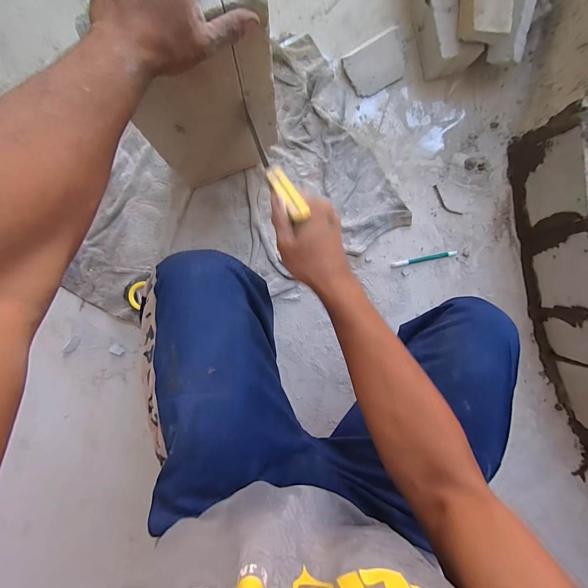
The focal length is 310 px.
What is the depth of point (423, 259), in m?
0.68
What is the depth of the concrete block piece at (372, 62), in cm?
63.3
